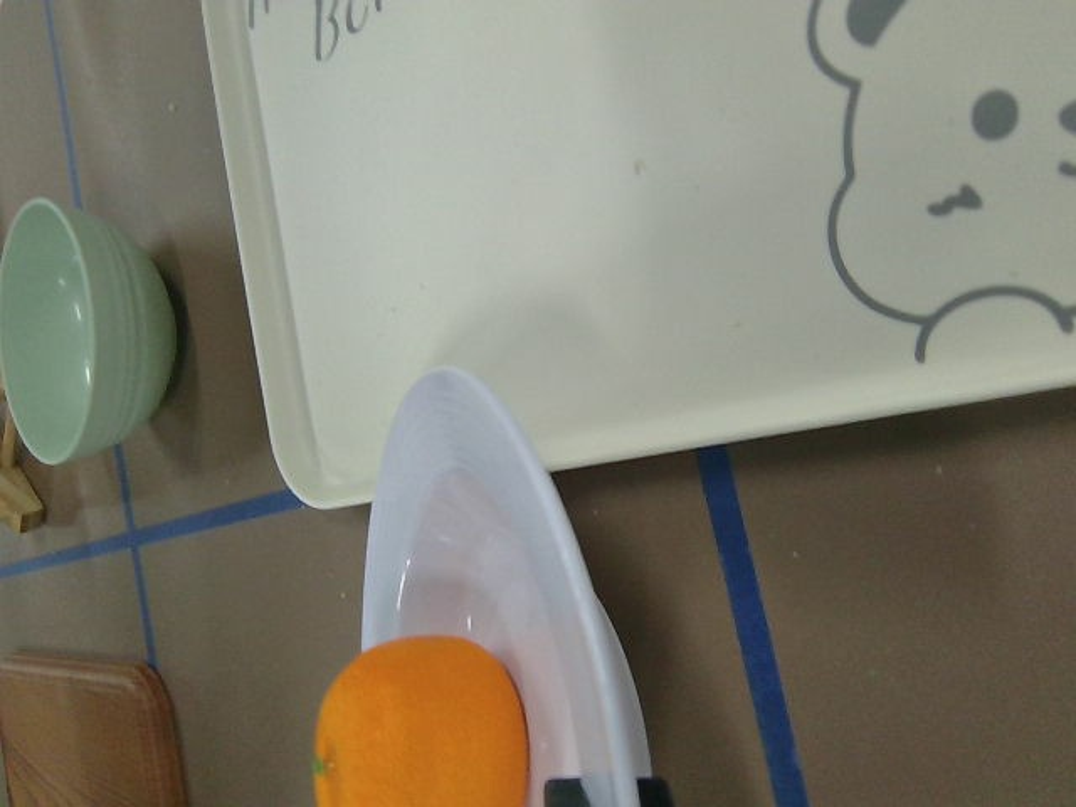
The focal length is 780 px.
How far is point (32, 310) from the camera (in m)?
0.45
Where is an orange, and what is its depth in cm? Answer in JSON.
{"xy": [421, 722], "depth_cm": 20.8}
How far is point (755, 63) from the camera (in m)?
0.21
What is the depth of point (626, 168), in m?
0.23
